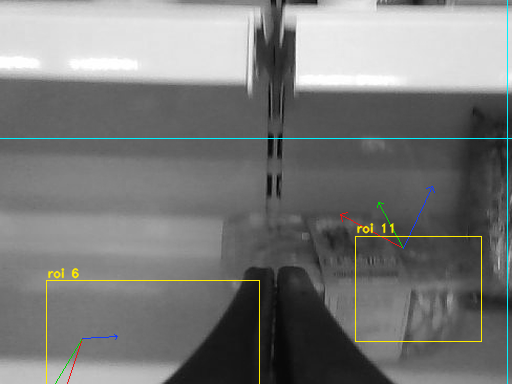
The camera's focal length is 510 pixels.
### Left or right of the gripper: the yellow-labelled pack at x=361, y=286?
right

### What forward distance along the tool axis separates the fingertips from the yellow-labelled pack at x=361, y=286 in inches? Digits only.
10.3

